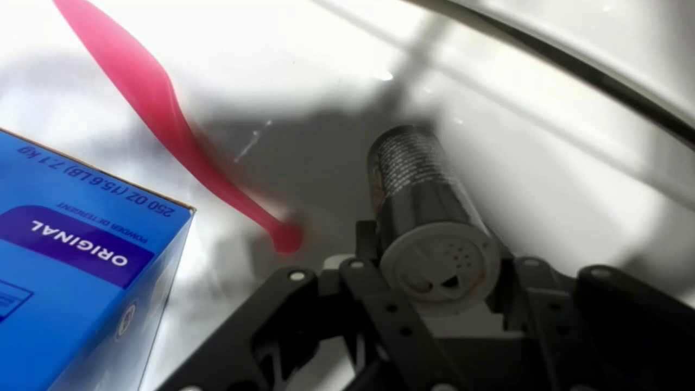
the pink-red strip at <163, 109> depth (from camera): 0.209 metres.
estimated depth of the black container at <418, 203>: 0.141 metres.
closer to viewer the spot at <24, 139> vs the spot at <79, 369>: The spot at <79, 369>.
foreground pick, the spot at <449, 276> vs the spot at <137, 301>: The spot at <449, 276>.
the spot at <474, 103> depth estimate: 0.212 metres.
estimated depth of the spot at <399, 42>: 0.199 metres.
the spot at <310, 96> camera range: 0.212 metres.
